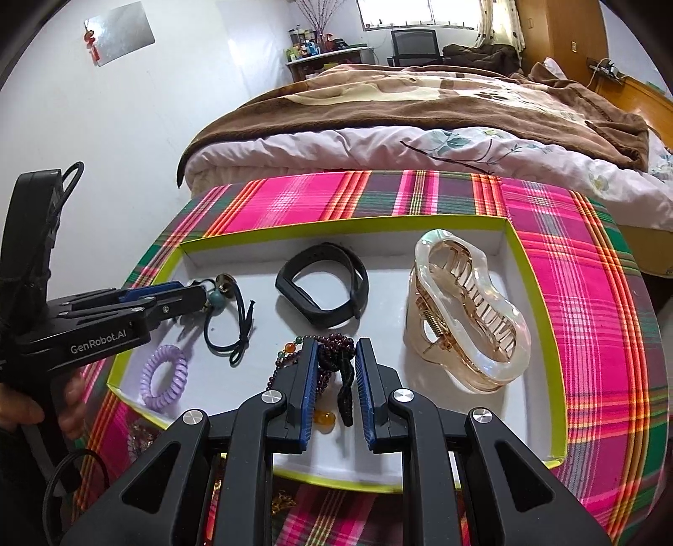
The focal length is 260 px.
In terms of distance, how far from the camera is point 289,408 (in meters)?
0.075

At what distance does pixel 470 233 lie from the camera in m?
0.156

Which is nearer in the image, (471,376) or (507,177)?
(471,376)

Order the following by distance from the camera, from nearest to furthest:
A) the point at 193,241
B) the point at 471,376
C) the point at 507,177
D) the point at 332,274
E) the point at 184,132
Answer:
the point at 471,376
the point at 332,274
the point at 193,241
the point at 507,177
the point at 184,132

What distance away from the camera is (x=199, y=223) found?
0.300m

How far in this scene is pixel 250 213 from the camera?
0.913 ft

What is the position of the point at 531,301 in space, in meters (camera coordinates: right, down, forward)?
(0.109, 0.011, 0.113)

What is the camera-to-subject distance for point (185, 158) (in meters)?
0.667

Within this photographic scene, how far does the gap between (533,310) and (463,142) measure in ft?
1.468

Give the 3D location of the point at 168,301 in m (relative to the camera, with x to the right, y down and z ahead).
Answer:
(-0.109, 0.013, 0.145)

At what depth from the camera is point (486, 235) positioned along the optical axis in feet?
0.503

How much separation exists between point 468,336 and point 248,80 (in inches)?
86.94

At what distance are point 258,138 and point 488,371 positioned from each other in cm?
70.7

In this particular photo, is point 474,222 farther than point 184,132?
No

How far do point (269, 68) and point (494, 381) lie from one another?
2503mm

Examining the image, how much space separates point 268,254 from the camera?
0.204m

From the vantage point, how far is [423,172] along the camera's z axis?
0.827 feet

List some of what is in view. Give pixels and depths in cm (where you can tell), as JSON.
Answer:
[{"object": "yellow-rimmed white tray", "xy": [511, 235], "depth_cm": 13.6}, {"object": "dark beaded bracelet", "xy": [332, 349]}, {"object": "plaid-covered worktop", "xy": [568, 294]}]
